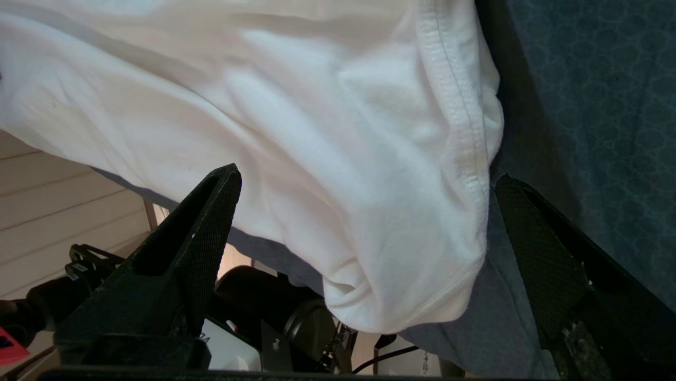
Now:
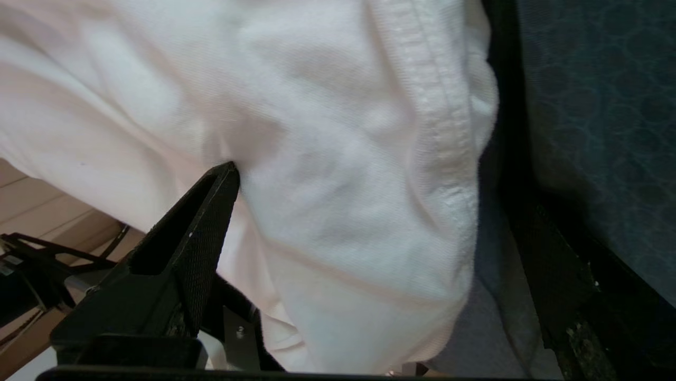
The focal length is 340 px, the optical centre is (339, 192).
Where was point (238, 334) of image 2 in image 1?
[275, 346]
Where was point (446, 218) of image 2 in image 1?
[467, 196]
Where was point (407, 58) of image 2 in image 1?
[444, 92]
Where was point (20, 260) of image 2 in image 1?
[85, 268]
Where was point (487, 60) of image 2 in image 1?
[496, 95]
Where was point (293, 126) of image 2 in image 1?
[369, 133]
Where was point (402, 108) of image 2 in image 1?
[440, 123]
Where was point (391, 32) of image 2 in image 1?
[434, 77]
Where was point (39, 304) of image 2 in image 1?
hidden
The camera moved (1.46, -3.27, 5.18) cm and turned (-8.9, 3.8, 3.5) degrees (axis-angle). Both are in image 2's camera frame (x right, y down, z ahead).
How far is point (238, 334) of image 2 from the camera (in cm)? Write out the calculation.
Same point in image 1: (275, 346)
Lens distortion: small
Without the rotation = (275, 346) rotated by (8.9, -3.8, -3.5) degrees = (263, 292)
Parallax in y = 292 - 334 = -42 px
Pixels from centre = 292 - 192 = 100 px
Depth = (focal length × move down - pixels from centre × move ahead) / parallax = (340 × (-3.27) - 100 × 5.18) / (-42) = (-1111.8 - 518) / (-42) = -1629.8 / (-42) = 38.8 cm
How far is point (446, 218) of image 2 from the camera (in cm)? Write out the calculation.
Same point in image 1: (467, 196)
Lens distortion: small
Without the rotation = (467, 196) rotated by (8.9, -3.8, -3.5) degrees = (442, 136)
Parallax in y = 136 - 218 = -82 px
Pixels from centre = 136 - 192 = -56 px
Depth = (focal length × move down - pixels from centre × move ahead) / parallax = (340 × (-3.27) - (-56) × 5.18) / (-82) = (-1111.8 - (-290.08)) / (-82) = -821.72 / (-82) = 10.0 cm
